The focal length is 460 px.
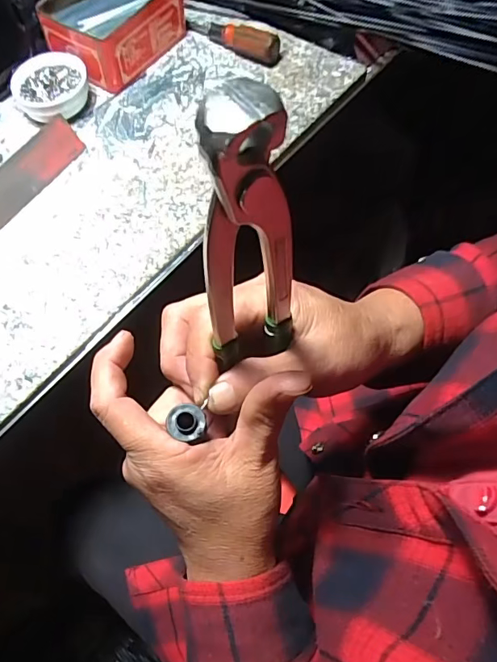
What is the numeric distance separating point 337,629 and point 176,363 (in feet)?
0.486

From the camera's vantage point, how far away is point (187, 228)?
41.4cm

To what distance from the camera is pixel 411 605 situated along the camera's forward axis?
7.42 inches

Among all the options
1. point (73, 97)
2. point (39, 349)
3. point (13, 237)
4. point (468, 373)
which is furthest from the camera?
point (73, 97)

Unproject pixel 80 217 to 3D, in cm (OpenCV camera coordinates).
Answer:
(-15.4, -9.4, 42.1)

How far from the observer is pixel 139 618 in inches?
15.57

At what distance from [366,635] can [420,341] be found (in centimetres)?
16.6

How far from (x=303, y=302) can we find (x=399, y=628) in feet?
0.499

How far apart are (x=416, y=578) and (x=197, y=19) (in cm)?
58.9

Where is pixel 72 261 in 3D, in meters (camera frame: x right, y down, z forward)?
(-0.154, -0.054, 0.395)

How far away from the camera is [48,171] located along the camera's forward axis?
1.446 ft

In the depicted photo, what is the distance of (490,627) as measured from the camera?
165mm

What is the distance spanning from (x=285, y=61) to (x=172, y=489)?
472mm

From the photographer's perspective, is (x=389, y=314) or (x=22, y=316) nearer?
(x=389, y=314)

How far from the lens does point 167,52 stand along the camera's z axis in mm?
538

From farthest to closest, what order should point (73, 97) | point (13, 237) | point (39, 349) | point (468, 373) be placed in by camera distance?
point (73, 97) > point (13, 237) > point (39, 349) > point (468, 373)

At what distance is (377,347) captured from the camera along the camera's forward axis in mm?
256

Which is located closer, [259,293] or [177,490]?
[177,490]

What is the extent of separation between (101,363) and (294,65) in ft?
1.411

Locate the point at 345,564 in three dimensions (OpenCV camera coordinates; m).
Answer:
(0.051, 0.126, 0.232)

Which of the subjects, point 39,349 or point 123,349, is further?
point 39,349

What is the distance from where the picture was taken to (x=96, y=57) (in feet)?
1.574

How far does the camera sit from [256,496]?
20.7cm
